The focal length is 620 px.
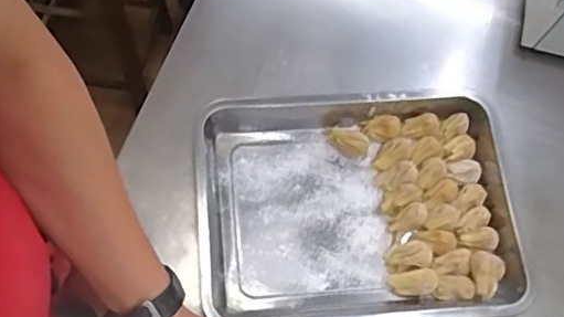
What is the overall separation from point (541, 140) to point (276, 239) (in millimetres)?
340

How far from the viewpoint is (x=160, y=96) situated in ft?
2.441

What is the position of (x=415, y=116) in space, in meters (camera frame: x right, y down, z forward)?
(0.156, -0.049, 0.735)

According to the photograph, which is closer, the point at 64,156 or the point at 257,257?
the point at 64,156

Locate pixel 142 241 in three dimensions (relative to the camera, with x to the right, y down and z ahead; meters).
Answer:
(-0.110, 0.065, 0.483)

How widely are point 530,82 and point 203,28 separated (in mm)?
419

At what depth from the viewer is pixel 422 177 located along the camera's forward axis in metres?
0.715

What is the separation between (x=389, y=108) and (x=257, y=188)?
0.181 meters

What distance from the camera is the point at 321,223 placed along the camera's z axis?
69.4cm

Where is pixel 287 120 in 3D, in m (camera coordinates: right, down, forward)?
(0.006, -0.044, 0.725)

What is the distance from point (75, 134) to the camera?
442 millimetres

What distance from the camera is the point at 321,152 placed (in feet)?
2.364

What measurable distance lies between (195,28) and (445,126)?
345 mm

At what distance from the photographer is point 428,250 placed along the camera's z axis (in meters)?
0.672

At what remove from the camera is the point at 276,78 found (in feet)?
2.536

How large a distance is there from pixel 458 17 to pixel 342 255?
1.278 ft

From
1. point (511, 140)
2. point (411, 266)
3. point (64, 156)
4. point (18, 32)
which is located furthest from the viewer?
point (511, 140)

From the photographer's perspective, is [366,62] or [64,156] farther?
[366,62]

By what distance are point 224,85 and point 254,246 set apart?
0.684 feet

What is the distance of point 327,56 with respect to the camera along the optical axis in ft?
2.644

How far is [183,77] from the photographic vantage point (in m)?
0.759

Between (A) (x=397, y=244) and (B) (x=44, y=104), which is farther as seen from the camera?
(A) (x=397, y=244)

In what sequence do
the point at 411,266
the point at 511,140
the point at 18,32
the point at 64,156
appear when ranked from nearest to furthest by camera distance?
the point at 18,32
the point at 64,156
the point at 411,266
the point at 511,140
